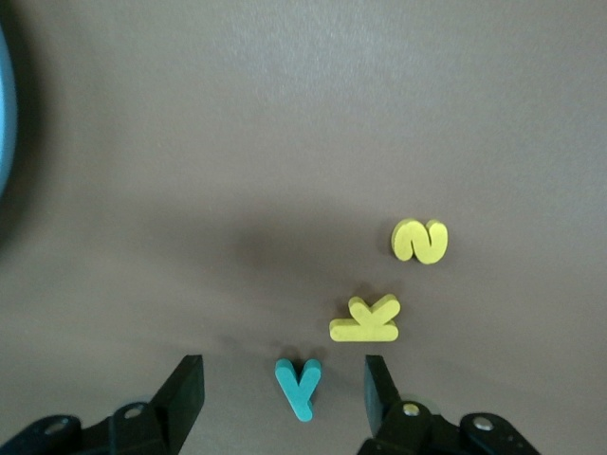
Give the lateral move that would center the gripper on the blue plate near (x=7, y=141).
0.106 m to the left
need the TCP aimed at the blue plate, camera frame up or down?
up
